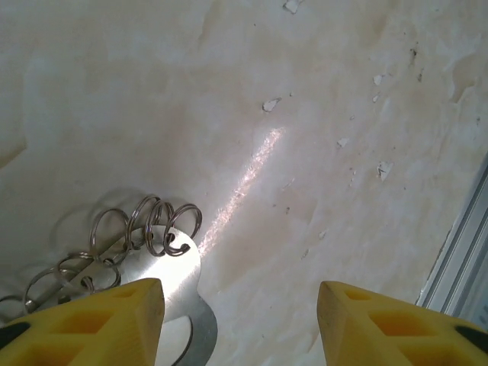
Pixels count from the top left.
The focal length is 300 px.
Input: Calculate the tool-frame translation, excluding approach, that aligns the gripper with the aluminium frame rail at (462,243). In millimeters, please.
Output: right by 191 mm, down by 85 mm
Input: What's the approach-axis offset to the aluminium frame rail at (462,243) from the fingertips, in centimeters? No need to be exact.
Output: 14 cm
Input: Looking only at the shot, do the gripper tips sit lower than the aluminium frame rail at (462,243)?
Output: yes
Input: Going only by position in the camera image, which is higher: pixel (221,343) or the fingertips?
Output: the fingertips
